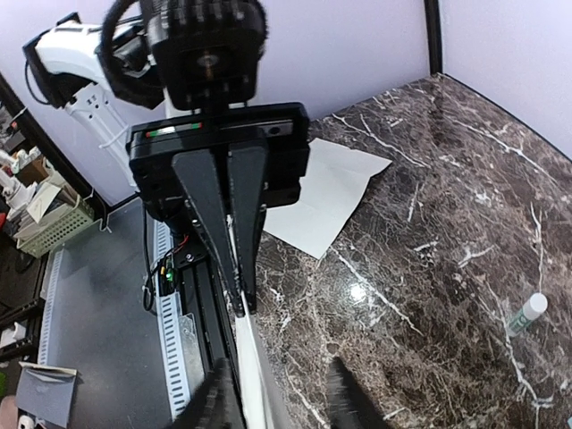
From where this photo was taken, how far away is the small white glue stick @ 537,304?
A: 59.2 cm
B: 23.6 cm
C: 37.4 cm
-> B: 23.6 cm
